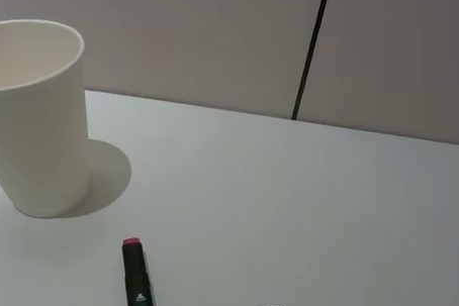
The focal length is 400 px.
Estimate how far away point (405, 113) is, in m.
0.334
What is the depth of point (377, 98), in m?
0.330
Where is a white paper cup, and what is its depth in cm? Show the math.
Pixel: (10, 75)
Edge pixels: (3, 21), (11, 201)
Span in pixels = sqrt((11 - 3)^2 + (201 - 21)^2) = 180 px
True span ≈ 12.0 cm
Distance from the camera = focal length * true span / span in pixels = 400 * 12.0 / 180 = 26.7 cm
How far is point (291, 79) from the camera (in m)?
0.338
